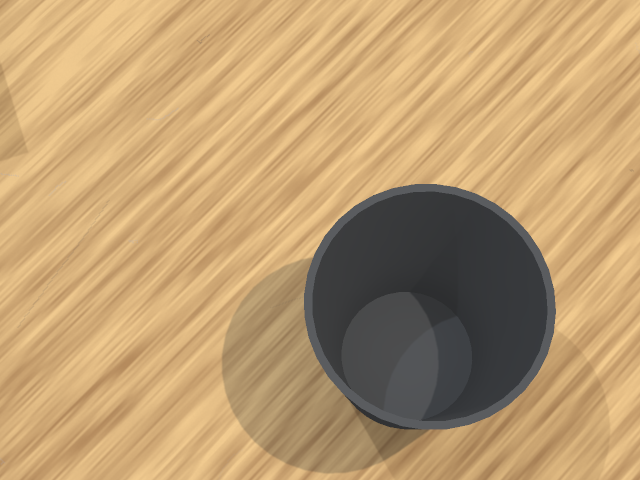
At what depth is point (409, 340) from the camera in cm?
53.8

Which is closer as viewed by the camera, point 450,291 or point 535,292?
point 535,292

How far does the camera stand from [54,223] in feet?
1.819

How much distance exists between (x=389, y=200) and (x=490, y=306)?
0.079m

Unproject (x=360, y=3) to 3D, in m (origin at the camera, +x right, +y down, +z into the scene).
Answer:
(0.020, -0.114, 0.587)

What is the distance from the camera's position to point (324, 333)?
1.548ft

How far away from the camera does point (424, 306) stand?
542 millimetres

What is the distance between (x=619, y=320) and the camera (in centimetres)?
54.5

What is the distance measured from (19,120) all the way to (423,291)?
20.4 cm

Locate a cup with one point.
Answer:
[429,307]

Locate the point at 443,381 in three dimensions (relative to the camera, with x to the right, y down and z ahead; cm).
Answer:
(5.4, 6.2, 53.3)

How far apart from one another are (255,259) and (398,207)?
0.362 ft

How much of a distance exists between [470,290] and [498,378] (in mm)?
50

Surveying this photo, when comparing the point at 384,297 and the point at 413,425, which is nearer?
the point at 413,425

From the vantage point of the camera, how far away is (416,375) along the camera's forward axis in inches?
20.99

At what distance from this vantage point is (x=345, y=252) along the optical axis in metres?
0.469

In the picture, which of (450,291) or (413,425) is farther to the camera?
(450,291)

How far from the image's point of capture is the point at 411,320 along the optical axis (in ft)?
1.772
